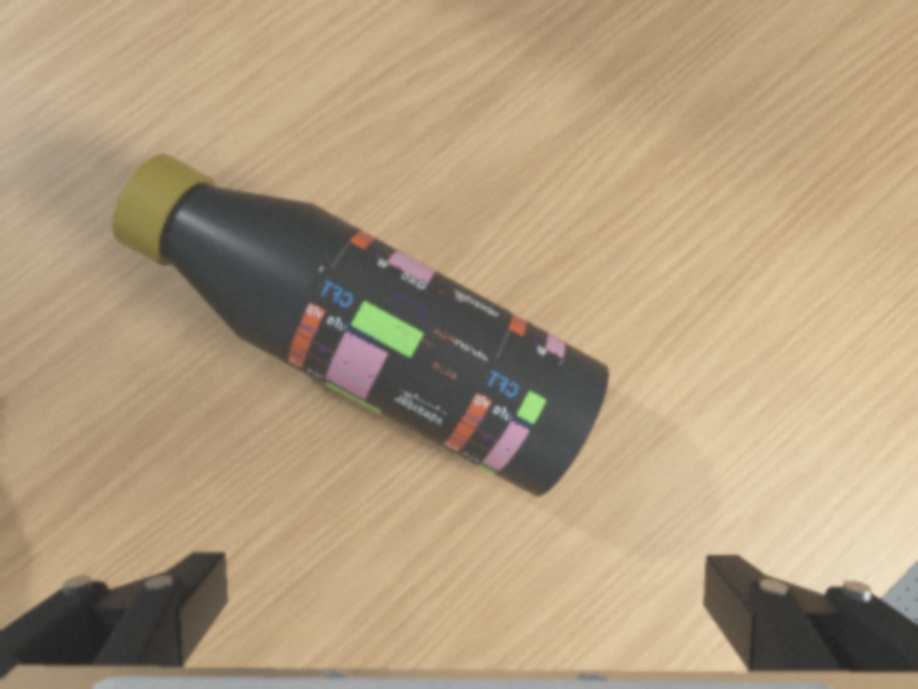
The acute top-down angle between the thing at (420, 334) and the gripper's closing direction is 28 deg.
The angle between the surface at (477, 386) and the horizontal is 9 deg.
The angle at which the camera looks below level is 82 deg.
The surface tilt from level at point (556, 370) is 29 deg.
